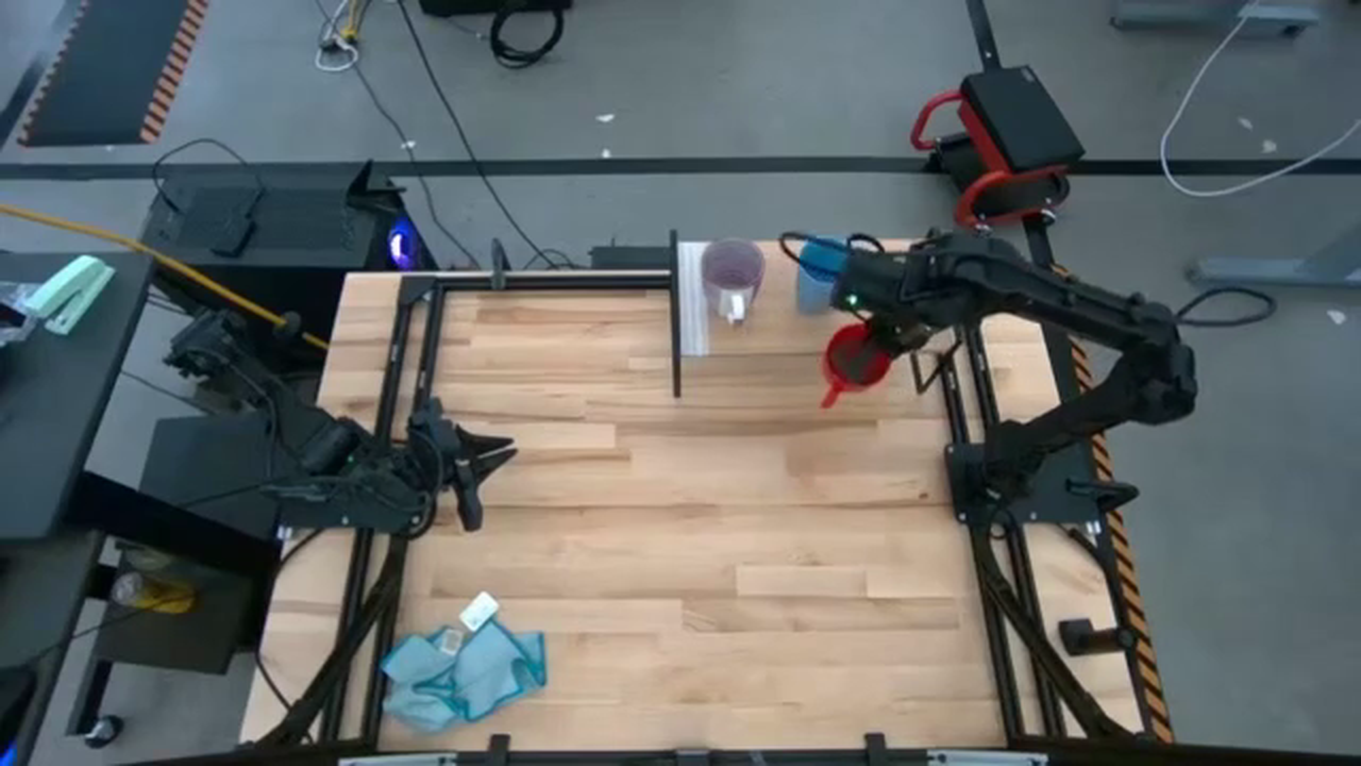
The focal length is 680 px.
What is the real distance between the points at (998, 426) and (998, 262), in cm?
36.4
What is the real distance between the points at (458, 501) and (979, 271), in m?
0.634
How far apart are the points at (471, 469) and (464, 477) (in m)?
0.014
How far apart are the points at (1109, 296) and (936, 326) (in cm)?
15.5
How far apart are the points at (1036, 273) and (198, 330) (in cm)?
97.6
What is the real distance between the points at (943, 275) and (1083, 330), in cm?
14.9
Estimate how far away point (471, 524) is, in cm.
83.1
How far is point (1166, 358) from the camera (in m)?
0.634
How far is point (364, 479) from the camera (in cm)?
73.6
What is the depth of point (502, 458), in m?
0.896
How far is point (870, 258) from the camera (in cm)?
68.9
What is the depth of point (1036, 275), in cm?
64.1
